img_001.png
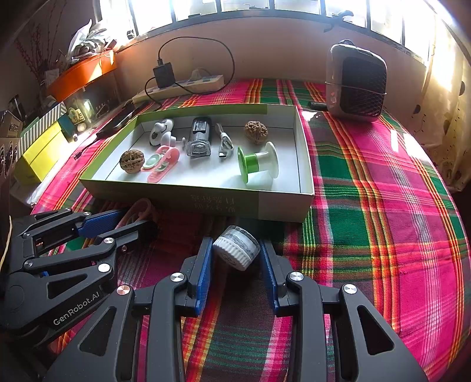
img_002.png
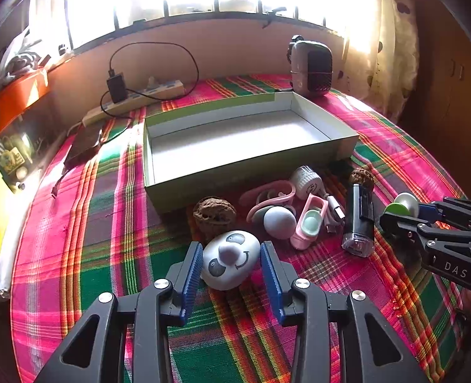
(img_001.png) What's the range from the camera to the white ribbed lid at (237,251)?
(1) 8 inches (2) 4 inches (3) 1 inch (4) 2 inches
(2) 4 inches

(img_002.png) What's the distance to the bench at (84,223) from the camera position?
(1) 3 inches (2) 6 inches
(2) 6 inches

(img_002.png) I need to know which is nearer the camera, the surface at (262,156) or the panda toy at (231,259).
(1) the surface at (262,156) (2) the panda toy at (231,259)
(2) the panda toy at (231,259)

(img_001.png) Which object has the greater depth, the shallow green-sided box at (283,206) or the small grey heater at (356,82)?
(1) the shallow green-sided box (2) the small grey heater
(2) the small grey heater

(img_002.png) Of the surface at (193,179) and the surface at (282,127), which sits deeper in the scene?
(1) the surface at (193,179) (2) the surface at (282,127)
(2) the surface at (282,127)

